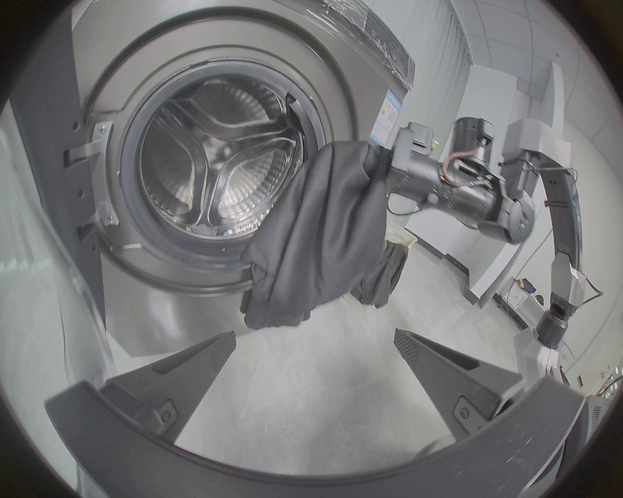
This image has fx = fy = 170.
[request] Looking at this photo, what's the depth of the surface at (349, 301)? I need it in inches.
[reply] 30.3
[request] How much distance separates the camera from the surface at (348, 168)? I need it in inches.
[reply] 6.9
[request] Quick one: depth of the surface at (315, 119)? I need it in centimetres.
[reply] 22.3
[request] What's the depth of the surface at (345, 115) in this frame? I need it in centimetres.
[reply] 24.3
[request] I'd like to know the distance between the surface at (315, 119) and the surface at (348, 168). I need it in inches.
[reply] 4.9
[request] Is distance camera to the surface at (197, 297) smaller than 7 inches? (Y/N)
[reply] N
